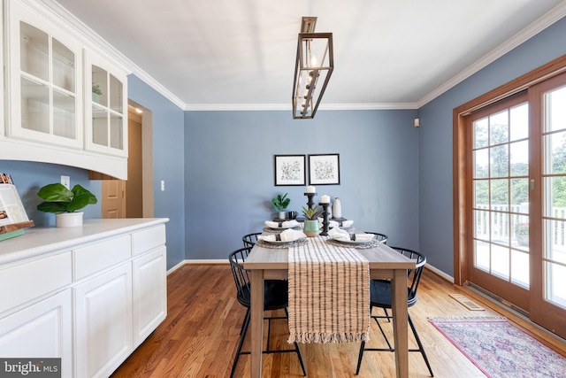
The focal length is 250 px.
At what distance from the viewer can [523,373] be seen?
5.27ft

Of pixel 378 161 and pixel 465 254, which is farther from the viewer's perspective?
pixel 378 161

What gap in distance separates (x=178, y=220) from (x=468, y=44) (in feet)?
13.1

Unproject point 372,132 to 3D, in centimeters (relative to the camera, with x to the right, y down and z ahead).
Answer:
(140, -88, 396)

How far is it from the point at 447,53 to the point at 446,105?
3.10ft

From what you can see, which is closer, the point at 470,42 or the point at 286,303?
the point at 286,303

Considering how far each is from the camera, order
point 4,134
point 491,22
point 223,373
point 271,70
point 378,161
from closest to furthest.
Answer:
point 4,134, point 223,373, point 491,22, point 271,70, point 378,161

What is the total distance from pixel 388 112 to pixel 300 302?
3503 mm

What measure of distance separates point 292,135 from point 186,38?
2.06 m

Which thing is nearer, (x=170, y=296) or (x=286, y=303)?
(x=286, y=303)

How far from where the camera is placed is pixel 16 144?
1356 millimetres

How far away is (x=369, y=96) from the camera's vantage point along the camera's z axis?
3.62m

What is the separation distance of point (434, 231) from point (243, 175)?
2.88m

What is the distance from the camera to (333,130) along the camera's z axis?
156 inches

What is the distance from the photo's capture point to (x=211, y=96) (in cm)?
357

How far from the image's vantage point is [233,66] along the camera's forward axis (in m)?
2.72

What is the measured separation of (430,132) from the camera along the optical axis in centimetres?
363

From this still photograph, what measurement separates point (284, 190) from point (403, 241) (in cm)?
201

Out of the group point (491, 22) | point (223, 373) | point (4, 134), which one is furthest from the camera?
point (491, 22)

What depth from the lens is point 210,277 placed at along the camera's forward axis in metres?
3.40

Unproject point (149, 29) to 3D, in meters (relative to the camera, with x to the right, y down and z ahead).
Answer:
(-1.11, -1.31, 2.09)

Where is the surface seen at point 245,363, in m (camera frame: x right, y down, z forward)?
(-0.26, 1.20, 1.75)

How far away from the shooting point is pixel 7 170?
156 cm
